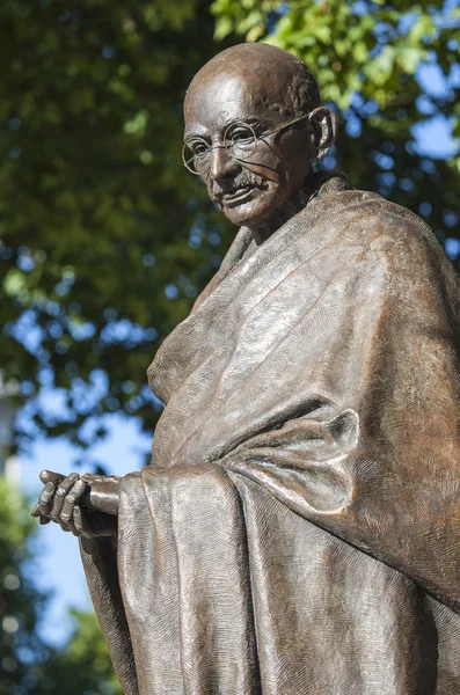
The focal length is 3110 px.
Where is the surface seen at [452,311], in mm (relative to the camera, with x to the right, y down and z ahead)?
(608, -100, 8505)

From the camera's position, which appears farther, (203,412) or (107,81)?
(107,81)

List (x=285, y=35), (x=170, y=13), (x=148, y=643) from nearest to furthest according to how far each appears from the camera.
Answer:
(x=148, y=643) → (x=285, y=35) → (x=170, y=13)

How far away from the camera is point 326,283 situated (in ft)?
28.0

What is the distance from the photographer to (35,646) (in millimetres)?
45597

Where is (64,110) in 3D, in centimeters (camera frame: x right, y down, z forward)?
(-125, -178, 2340)

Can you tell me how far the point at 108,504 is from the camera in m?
8.53

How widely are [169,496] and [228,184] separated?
1134 millimetres

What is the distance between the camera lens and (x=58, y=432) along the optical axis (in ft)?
85.6

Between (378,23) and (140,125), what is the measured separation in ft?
15.4

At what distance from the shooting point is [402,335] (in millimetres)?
8211

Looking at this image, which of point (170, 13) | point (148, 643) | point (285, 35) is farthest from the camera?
point (170, 13)

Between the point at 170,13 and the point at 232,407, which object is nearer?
the point at 232,407

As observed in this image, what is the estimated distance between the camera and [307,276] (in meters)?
8.59

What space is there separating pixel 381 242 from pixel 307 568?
1035 millimetres

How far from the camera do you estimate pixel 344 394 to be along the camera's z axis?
8.15 m

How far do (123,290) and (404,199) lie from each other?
3.46m

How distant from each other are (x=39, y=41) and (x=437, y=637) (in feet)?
50.7

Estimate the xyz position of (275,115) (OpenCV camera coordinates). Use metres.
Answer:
(0.13, -0.67, 8.96)

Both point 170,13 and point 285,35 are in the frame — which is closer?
point 285,35

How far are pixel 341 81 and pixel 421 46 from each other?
1.78 ft

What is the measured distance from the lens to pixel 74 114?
2343 cm

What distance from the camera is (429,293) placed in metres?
8.36
